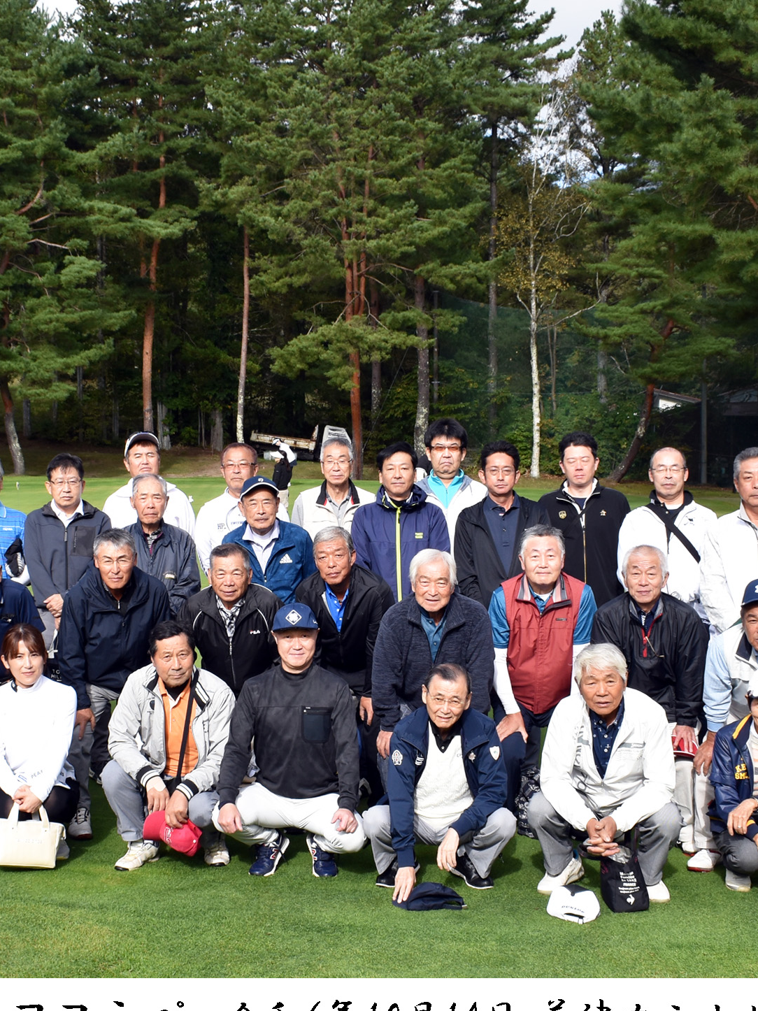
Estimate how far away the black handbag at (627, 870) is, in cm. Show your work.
Endpoints: (630, 830), (646, 910)
Actual span ≈ 36.3 cm
Apparent span = √((646 - 630)² + (910 - 830)²) = 82 px
Focal length ≈ 1080 px
Depth = focal length × actual span / apparent span = 1080 × 36.3 / 82 = 478.1 cm
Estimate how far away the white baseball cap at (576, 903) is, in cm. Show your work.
Endpoints: (546, 906), (599, 905)
Actual span ≈ 23.2 cm
Apparent span = √((599 - 546)² + (906 - 905)²) = 53 px
Depth = focal length × actual span / apparent span = 1080 × 23.2 / 53 = 472.8 cm
